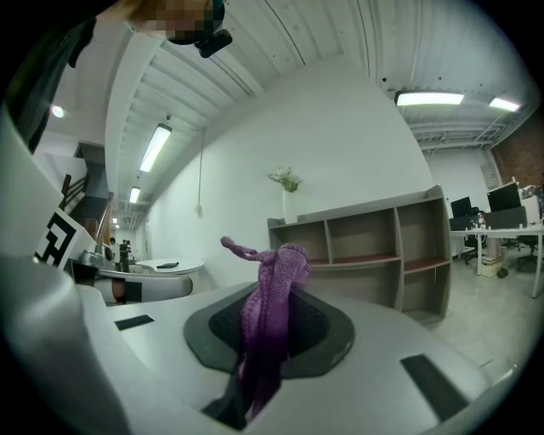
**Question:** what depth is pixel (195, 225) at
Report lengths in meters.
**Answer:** The camera is 1.378 m from pixel (195, 225).

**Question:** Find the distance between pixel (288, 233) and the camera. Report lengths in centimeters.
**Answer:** I'd estimate 79.4 cm.

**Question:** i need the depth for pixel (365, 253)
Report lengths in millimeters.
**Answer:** I'd estimate 559 mm.

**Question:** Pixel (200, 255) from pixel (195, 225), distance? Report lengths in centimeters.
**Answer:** Somewhere around 35.1 cm.

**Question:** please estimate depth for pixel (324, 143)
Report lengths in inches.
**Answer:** 28.4 in from the camera.

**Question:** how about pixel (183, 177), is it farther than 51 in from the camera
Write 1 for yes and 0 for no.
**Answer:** 1

